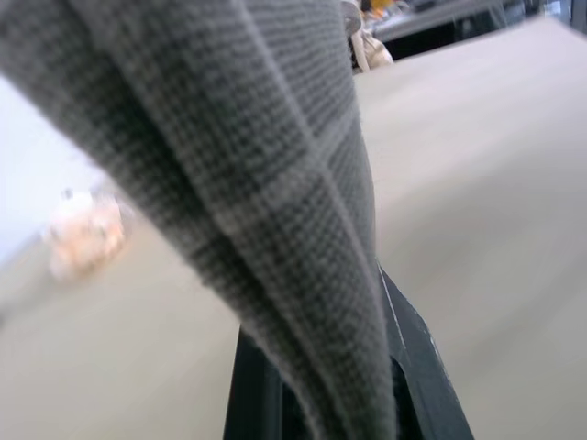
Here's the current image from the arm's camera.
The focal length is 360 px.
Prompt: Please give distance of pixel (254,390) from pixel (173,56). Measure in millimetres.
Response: 52 mm

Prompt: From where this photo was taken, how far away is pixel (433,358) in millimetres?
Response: 62 mm

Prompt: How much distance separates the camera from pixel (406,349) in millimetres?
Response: 63 mm

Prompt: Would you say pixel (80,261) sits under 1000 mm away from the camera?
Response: Yes

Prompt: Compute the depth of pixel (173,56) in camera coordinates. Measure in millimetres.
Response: 44 mm

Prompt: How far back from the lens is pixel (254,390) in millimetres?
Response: 60 mm

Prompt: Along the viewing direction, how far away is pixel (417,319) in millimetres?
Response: 69 mm

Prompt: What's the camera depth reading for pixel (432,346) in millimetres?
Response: 64 mm

